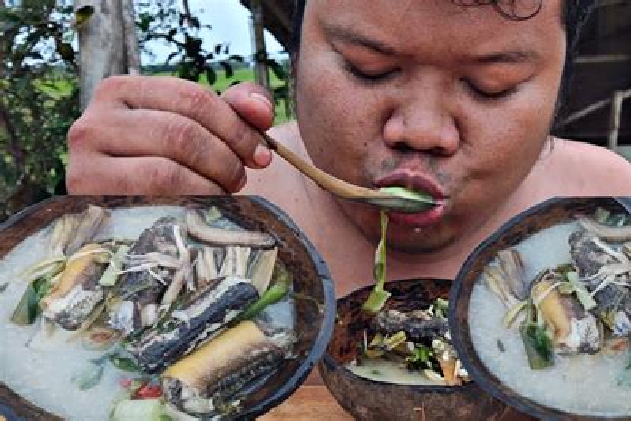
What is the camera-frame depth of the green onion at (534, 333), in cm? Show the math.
Edge pixels: (527, 305), (544, 368)
Physical size across the line of sight ≈ 3.0 cm
Size in the image = sqrt((544 - 527)^2 + (368 - 305)^2) = 65 px
Focal length ≈ 760 px
Distance from the camera = focal length * physical size / size in the image = 760 * 3.0 / 65 = 35.1 cm
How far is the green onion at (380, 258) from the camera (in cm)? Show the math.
Edge pixels: (387, 215), (369, 314)
Physical size across the line of sight ≈ 5.3 cm
Size in the image = sqrt((387 - 369)^2 + (314 - 215)^2) = 101 px
Distance from the camera = focal length * physical size / size in the image = 760 * 5.3 / 101 = 39.9 cm
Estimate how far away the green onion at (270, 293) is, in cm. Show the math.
Edge pixels: (285, 269), (242, 319)
Physical size across the line of sight ≈ 3.0 cm
Size in the image = sqrt((285 - 242)^2 + (319 - 269)^2) = 66 px
Distance from the camera = focal length * physical size / size in the image = 760 * 3.0 / 66 = 34.5 cm
